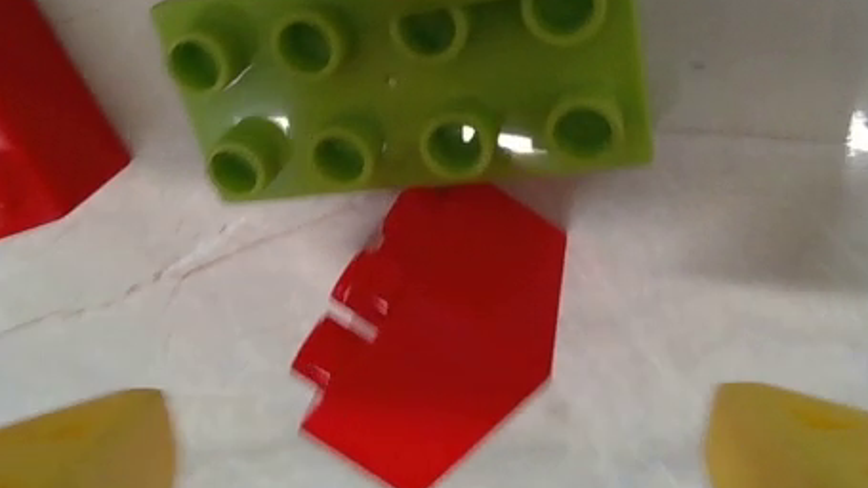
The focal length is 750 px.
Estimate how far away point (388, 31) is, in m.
0.094
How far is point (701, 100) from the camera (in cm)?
10.0
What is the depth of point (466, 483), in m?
0.143
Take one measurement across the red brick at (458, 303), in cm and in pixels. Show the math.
True size ≈ 4.2 cm
Edge pixels: (356, 463), (523, 204)
Apparent size = √((523 − 356)² + (463 − 204)²) = 308 px
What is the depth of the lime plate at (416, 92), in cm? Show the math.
True size ≈ 6.2 cm
Edge pixels: (191, 121), (639, 34)
Apparent size = √((639 − 191)² + (121 − 34)²) = 456 px
Depth = focal length × true size / apparent size = 750 × 6.2 / 456 = 10.2 cm
